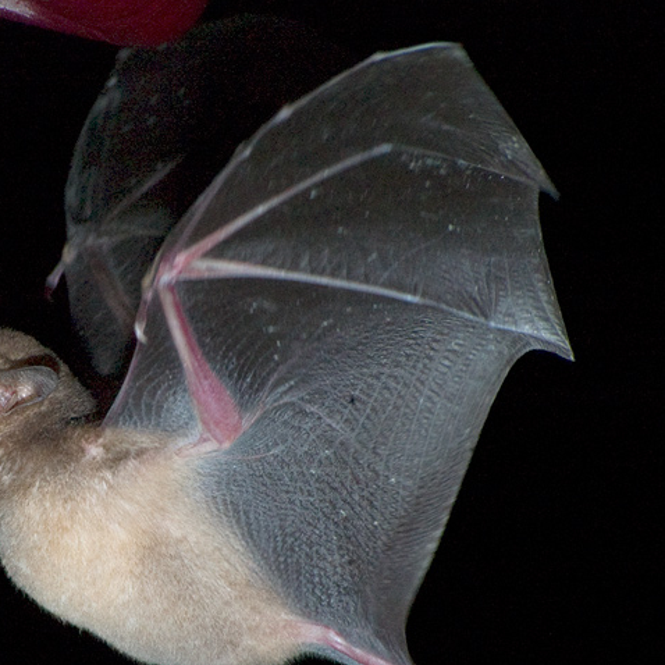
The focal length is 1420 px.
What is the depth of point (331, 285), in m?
0.181
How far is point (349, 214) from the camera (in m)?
0.176
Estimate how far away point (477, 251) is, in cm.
17.6
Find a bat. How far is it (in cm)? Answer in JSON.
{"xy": [256, 373], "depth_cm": 19.0}
